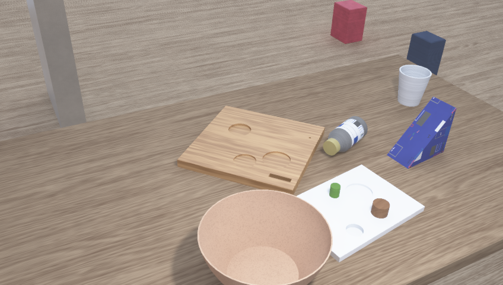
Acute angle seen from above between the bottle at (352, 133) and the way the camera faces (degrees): 39
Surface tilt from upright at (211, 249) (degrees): 27
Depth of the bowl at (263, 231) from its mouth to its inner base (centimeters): 8
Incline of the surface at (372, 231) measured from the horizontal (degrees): 0
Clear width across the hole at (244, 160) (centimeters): 4
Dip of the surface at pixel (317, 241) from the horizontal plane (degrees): 65
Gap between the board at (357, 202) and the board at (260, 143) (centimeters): 1
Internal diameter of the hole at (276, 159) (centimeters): 5
